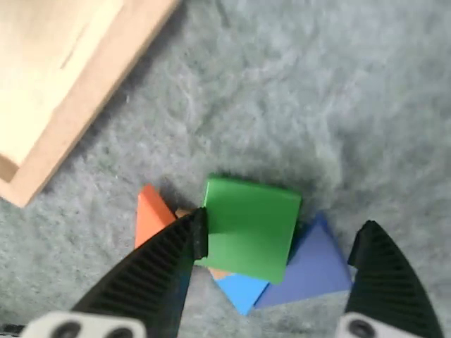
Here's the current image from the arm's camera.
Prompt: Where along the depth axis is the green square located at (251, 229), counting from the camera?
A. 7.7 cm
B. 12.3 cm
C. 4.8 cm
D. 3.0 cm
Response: B.

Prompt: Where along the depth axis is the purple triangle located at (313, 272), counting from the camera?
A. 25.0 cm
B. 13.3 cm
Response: B.

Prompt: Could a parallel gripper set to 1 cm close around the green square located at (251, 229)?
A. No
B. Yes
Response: A.

